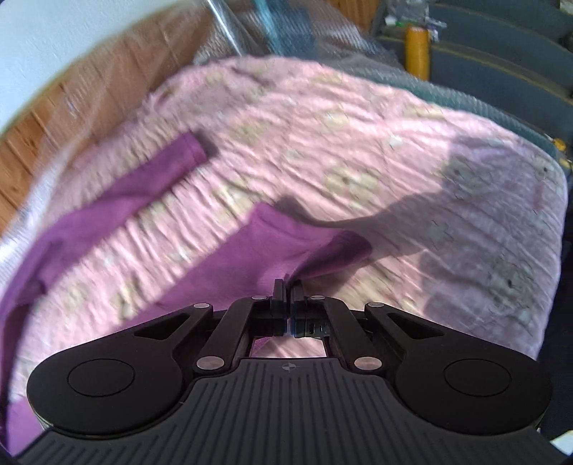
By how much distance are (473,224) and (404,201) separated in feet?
0.228

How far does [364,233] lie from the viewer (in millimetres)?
226

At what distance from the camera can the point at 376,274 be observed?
0.202 m

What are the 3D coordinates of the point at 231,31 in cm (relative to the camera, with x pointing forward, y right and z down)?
(54.6, -16.0, -50.8)

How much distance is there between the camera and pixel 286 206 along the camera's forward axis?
0.265 m

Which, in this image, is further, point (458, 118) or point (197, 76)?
point (197, 76)

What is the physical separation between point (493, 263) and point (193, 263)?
0.912 feet

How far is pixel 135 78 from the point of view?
453 millimetres

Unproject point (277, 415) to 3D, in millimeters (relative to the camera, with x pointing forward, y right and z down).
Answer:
(42, -3, 36)

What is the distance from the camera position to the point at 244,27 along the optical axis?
557mm

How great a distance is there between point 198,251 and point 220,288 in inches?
2.90

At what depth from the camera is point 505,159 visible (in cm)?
22.6

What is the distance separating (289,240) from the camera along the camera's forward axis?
0.231 meters

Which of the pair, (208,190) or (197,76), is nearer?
(208,190)

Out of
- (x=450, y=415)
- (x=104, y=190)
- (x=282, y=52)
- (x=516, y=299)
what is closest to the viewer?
(x=450, y=415)

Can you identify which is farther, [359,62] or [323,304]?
[359,62]

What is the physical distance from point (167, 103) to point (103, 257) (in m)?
0.407

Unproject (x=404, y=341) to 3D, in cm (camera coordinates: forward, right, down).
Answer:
(6.4, 3.1, 3.2)

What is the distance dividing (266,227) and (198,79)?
0.496 m

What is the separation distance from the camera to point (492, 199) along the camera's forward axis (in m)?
0.207

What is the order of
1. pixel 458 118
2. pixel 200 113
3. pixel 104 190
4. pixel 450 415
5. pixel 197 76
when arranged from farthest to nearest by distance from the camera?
pixel 197 76 > pixel 200 113 > pixel 104 190 > pixel 458 118 > pixel 450 415

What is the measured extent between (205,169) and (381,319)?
1.023 ft

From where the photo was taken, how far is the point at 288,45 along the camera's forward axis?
63.2 centimetres
